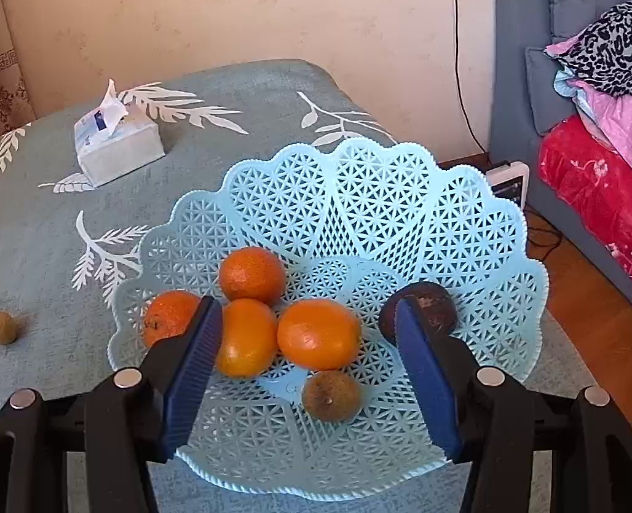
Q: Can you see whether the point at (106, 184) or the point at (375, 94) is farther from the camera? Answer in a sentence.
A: Between the point at (106, 184) and the point at (375, 94), the greater distance from the camera belongs to the point at (375, 94).
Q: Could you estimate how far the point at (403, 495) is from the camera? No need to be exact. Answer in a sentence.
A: From the lens, the point at (403, 495) is about 14 cm away.
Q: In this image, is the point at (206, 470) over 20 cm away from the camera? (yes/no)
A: no
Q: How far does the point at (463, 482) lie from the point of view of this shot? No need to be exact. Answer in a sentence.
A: The estimated depth of the point at (463, 482) from the camera is 14 cm.
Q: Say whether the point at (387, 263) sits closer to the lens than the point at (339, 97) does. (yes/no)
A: yes
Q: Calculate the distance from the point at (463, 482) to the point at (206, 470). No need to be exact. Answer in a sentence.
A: Measured in 3D, the distance from the point at (463, 482) to the point at (206, 470) is 11 cm.
